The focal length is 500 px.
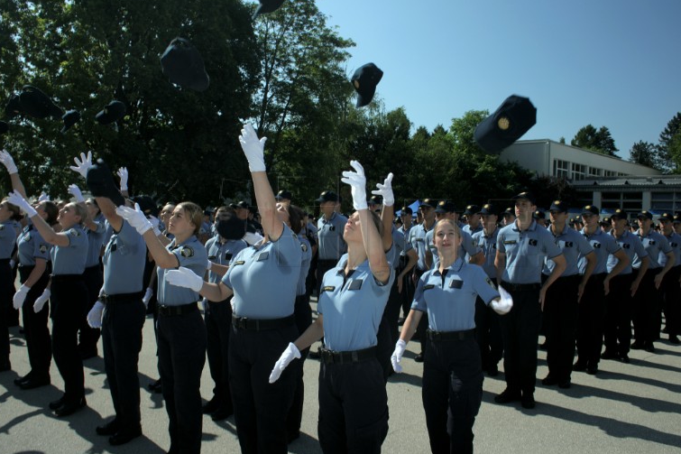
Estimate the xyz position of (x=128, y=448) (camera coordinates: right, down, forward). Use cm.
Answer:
(-180, 188, 428)

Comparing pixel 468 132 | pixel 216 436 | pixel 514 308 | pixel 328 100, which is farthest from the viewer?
pixel 468 132

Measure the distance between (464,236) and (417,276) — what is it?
83.5 inches

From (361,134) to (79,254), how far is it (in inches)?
1019

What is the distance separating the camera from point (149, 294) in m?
5.24

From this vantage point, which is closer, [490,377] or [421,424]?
[421,424]

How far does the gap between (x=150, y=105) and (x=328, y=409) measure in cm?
2057

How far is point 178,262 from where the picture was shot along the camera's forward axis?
12.3 ft

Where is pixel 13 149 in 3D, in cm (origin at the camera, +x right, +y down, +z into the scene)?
(-1296, -308, 1978)

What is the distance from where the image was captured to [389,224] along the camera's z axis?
11.9ft

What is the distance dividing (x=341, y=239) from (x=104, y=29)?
570 inches

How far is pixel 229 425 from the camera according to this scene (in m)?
4.78

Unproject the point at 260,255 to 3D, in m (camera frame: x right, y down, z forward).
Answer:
(-0.53, 0.19, 3.31)

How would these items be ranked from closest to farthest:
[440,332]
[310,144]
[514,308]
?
1. [440,332]
2. [514,308]
3. [310,144]

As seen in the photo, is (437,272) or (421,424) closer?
(437,272)

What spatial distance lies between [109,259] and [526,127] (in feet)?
12.8

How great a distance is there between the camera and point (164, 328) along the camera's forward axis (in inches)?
153

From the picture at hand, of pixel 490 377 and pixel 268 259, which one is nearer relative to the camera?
pixel 268 259

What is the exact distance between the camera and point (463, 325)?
3718 millimetres

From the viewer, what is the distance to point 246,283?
329 cm

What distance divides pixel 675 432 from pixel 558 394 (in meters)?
1.23

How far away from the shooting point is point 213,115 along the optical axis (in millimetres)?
21332

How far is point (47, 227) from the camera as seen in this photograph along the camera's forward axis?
15.8 feet
